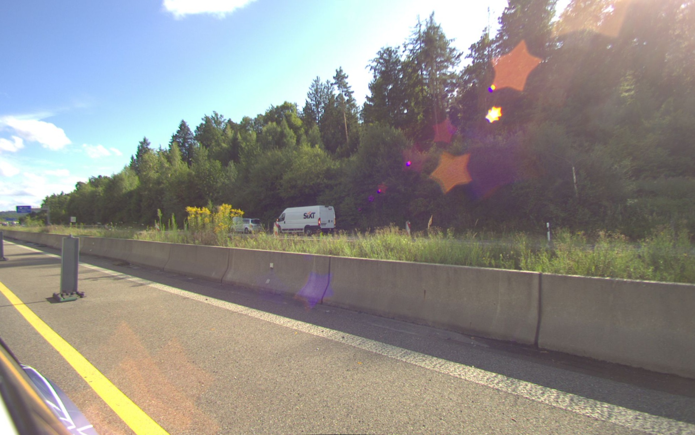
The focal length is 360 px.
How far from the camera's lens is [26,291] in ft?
26.4

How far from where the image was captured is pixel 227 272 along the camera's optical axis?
8782mm

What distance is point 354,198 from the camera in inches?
1399

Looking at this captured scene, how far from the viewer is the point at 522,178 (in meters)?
25.4

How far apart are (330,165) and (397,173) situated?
1042 centimetres

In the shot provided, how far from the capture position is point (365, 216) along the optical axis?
3458cm

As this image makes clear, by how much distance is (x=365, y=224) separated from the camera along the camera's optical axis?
109 feet

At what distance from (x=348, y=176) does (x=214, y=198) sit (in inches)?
1038

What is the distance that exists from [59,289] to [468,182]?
2591 centimetres

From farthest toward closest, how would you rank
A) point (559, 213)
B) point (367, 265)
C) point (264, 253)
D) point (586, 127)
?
1. point (586, 127)
2. point (559, 213)
3. point (264, 253)
4. point (367, 265)

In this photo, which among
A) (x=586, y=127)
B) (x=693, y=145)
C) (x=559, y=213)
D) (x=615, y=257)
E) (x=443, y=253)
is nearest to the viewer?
(x=615, y=257)

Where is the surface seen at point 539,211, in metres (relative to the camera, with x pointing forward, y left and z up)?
(24.34, -13.34, 0.34)

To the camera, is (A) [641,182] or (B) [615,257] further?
(A) [641,182]

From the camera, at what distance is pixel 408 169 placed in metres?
31.0

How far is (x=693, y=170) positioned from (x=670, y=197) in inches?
302

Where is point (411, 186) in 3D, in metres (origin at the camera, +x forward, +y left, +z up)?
(31.28, -6.00, 2.50)

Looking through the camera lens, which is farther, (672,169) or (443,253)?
(672,169)

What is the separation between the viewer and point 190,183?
59017mm

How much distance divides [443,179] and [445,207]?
7.87 ft

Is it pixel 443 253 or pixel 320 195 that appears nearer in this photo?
pixel 443 253

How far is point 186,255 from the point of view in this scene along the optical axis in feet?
34.1

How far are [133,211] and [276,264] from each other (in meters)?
80.9

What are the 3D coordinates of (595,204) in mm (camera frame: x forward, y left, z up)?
(22811, -16023, 688)
